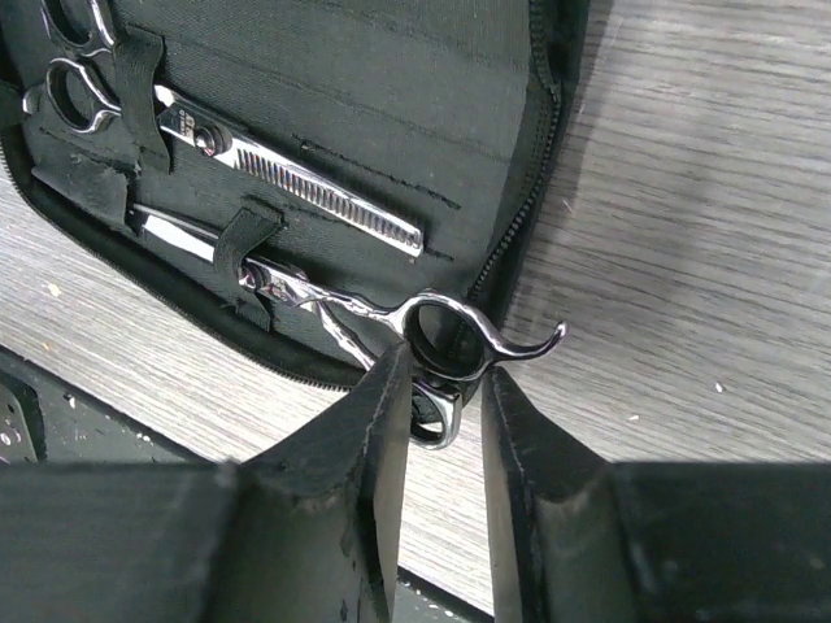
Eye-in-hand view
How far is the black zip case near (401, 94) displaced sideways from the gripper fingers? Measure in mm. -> 12 mm to the left
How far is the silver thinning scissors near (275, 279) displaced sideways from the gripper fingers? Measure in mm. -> 55 mm to the left
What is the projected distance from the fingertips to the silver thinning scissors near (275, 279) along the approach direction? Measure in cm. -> 3.9 cm
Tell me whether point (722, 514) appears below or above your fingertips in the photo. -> below
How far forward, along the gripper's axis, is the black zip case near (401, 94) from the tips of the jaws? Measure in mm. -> 50 mm
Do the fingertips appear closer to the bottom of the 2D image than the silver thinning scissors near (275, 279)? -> yes
